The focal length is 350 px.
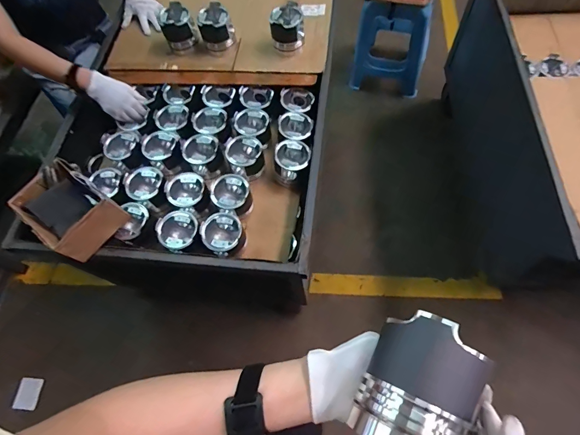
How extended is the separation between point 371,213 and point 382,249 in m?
0.17

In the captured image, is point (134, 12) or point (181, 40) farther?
point (134, 12)

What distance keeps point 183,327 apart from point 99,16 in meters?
1.17

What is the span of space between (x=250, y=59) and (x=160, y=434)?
1.08 metres

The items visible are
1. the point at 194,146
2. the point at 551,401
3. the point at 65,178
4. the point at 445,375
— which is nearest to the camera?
the point at 445,375

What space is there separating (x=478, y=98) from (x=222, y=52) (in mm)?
1031

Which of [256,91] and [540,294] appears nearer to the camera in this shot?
[256,91]

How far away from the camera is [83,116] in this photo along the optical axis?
3.466 feet

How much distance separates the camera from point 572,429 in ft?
3.63

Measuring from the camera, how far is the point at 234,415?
1.063ft

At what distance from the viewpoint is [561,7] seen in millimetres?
1281

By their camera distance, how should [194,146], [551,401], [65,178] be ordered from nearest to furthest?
1. [65,178]
2. [194,146]
3. [551,401]

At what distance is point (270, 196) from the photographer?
3.300ft

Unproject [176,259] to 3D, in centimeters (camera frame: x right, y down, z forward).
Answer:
(-27.4, 10.4, 87.0)

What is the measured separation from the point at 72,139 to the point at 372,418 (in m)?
1.11

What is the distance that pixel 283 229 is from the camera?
37.76 inches

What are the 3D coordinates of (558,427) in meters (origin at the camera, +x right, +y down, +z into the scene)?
(0.923, 0.721, 1.128)

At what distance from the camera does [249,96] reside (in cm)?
106.3

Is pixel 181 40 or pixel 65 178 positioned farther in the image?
pixel 181 40

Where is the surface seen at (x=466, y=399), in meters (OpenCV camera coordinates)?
(0.139, 0.143, 0.264)

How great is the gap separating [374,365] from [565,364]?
4.415 feet

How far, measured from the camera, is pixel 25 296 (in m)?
1.55

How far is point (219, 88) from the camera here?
109.5 cm
